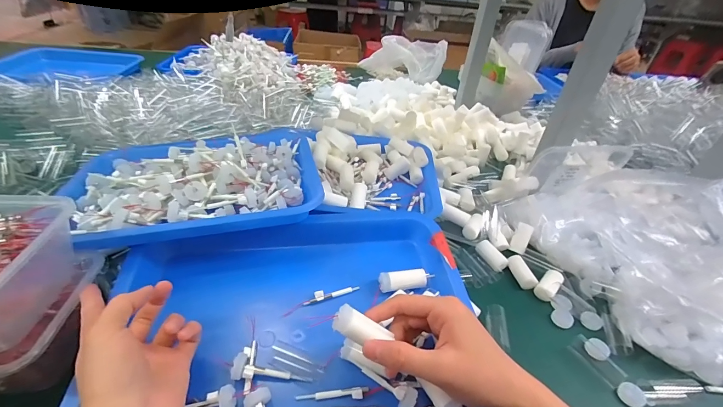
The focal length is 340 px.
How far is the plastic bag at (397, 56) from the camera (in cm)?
97.6
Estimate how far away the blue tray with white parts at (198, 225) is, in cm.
41.5
